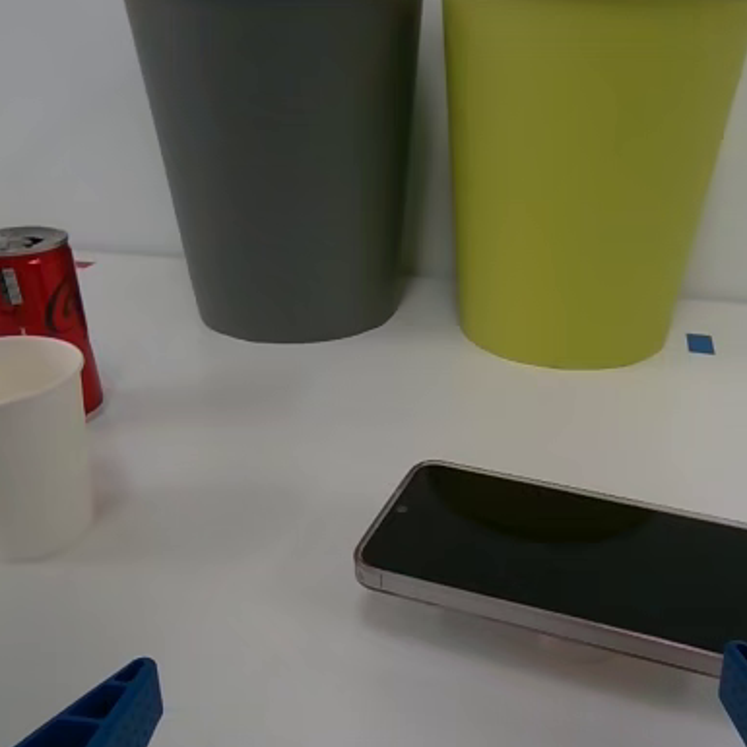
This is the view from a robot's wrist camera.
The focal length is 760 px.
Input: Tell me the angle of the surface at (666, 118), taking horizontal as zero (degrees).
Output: 83
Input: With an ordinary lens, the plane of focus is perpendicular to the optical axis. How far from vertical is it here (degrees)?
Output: 25
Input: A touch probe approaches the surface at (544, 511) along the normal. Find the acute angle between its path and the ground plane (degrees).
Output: 89
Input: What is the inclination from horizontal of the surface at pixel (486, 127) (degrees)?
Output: 81
